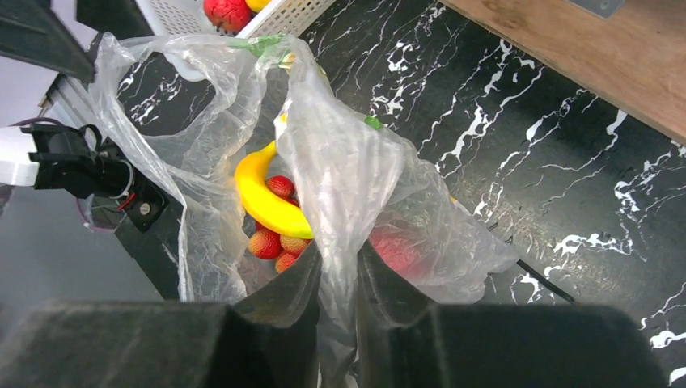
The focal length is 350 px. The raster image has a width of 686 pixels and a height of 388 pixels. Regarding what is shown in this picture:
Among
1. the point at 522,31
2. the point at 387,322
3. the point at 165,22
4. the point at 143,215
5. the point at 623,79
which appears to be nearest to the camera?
the point at 387,322

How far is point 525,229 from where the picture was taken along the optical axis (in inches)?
14.37

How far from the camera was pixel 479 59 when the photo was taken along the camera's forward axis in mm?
409

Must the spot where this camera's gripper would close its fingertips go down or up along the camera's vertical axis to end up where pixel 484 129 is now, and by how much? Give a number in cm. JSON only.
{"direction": "up", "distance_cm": 9.6}

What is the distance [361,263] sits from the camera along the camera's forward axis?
112 mm

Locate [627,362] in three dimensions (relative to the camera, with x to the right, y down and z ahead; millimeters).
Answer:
(25, 14, 30)

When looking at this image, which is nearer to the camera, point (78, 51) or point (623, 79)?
point (78, 51)

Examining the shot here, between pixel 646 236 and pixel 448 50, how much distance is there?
0.933 ft

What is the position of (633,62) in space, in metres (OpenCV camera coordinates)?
(0.287, -0.134, 0.343)

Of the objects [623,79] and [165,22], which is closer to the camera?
[623,79]

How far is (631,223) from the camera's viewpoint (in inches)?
13.09

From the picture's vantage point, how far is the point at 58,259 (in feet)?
2.059

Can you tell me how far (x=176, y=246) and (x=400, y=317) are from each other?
53.6 cm

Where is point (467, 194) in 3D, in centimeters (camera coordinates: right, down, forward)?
(13.9, -0.4, 39.1)

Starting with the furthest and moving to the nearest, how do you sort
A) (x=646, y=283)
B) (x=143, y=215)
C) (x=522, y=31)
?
(x=143, y=215) → (x=522, y=31) → (x=646, y=283)

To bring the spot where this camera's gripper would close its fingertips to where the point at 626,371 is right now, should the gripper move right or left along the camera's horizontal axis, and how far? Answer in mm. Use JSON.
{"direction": "right", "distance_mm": 26}

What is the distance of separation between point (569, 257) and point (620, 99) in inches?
6.46

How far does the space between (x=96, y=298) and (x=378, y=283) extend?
658 mm

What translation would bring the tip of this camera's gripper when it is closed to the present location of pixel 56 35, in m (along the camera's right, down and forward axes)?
(-0.189, -0.127, 0.082)

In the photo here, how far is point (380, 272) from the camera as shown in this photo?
101 mm

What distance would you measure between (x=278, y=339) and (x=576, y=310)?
0.039m

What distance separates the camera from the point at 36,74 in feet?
2.213

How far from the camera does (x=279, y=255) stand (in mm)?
397

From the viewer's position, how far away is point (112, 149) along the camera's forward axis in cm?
60.6

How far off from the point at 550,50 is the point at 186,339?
449 millimetres

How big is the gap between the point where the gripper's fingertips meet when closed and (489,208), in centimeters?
28.2

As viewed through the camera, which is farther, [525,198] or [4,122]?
[4,122]
